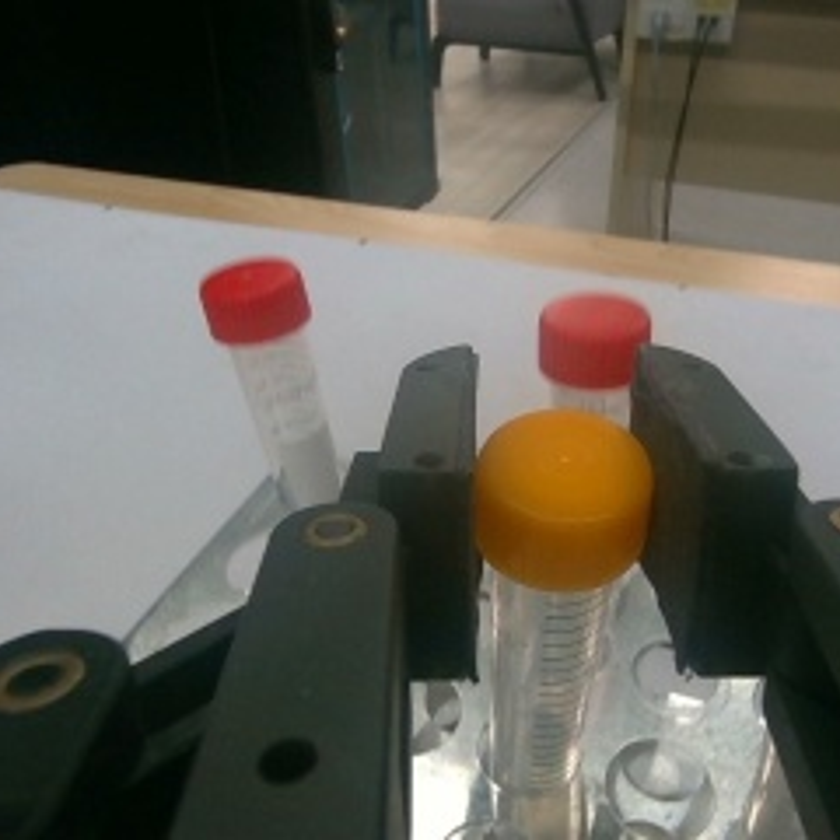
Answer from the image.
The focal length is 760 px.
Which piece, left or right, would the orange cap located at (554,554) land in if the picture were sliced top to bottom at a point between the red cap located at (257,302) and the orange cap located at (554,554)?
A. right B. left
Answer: A
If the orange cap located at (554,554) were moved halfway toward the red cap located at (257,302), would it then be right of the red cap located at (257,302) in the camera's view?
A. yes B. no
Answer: A
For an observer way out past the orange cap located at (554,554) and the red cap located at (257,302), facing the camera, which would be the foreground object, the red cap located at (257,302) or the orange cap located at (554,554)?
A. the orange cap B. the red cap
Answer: B
